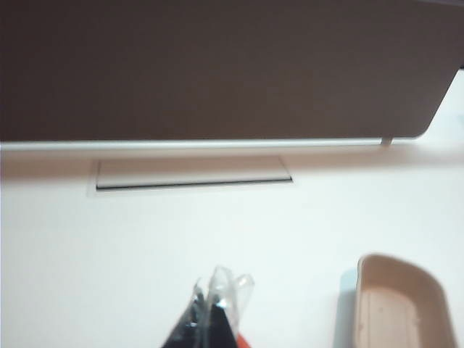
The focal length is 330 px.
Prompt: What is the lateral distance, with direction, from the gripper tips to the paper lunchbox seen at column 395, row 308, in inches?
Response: 8.6 in to the right.

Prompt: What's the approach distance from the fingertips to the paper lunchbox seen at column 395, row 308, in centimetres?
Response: ~24.1 cm.

